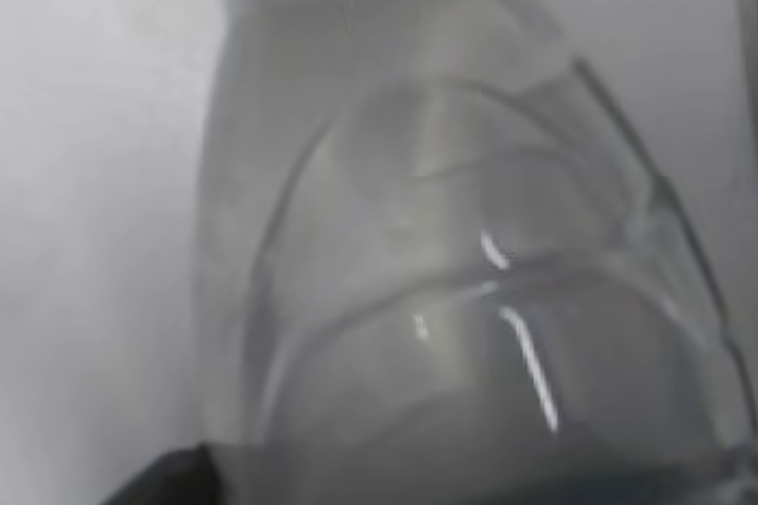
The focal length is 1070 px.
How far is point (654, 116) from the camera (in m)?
0.14
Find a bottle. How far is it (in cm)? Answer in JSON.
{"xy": [482, 479], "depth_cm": 10.5}
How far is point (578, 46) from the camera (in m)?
0.14
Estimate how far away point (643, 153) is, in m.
0.14
